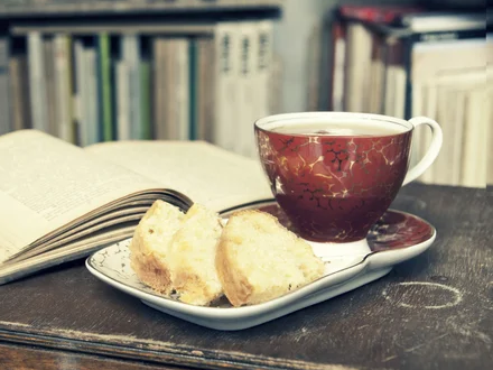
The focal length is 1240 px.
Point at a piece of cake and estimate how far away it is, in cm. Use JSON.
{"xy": [262, 259], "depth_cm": 66.6}
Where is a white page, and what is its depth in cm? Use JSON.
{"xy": [193, 170], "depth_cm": 90.0}
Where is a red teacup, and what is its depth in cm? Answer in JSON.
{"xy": [338, 168], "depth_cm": 71.5}
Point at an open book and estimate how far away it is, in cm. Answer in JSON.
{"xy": [56, 197], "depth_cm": 78.9}
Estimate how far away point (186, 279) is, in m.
0.683
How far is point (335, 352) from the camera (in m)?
0.645
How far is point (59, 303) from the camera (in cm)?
71.0
